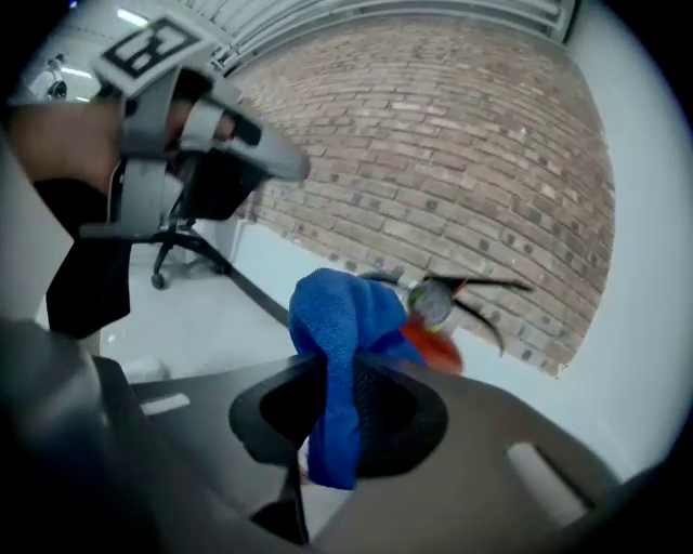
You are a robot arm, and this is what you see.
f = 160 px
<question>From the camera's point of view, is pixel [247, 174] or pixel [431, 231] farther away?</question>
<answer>pixel [431, 231]</answer>
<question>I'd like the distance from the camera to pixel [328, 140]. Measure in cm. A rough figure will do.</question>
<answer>59</answer>
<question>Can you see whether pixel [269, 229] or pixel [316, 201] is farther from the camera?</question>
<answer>pixel [269, 229]</answer>
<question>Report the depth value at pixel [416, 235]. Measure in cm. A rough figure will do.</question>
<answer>48</answer>
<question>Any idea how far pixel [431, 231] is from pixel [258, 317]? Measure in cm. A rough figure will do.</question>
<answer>75</answer>
